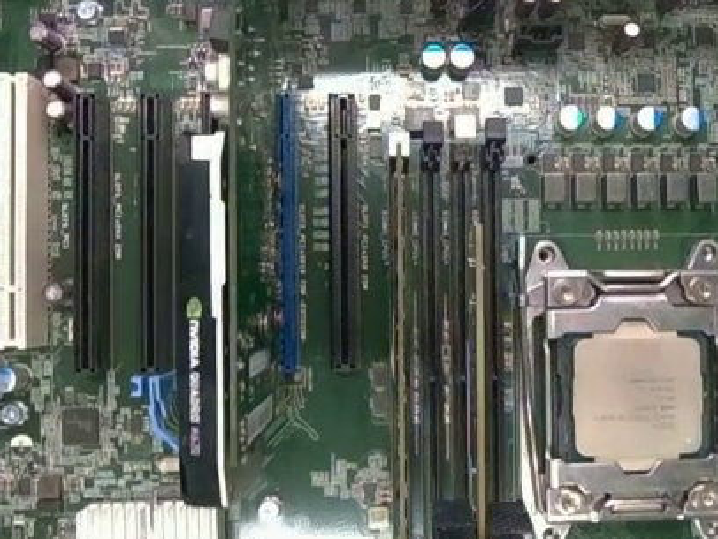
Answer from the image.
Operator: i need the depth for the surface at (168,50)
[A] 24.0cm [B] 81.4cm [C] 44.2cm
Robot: A
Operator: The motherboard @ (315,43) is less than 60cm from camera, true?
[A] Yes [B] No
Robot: A
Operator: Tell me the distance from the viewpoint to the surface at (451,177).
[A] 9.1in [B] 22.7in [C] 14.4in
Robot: A
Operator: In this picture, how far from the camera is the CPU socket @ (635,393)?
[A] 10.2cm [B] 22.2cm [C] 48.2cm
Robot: B
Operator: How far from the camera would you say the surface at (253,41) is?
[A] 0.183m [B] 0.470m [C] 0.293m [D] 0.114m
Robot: A
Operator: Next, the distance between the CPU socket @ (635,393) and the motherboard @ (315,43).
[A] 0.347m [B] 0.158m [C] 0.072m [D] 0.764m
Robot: B
